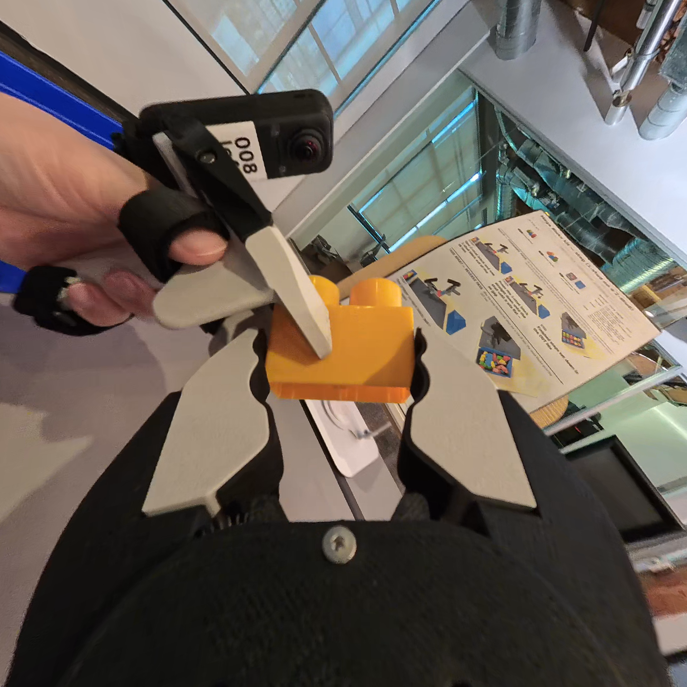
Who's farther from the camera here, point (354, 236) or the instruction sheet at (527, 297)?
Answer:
Point (354, 236)
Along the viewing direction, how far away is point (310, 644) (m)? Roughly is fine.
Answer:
0.04 meters
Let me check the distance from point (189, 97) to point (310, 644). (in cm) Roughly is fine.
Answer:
315 centimeters
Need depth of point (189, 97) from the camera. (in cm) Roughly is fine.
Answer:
223 centimeters
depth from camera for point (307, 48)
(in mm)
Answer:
2409 millimeters
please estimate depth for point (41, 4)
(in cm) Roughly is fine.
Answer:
159 centimeters
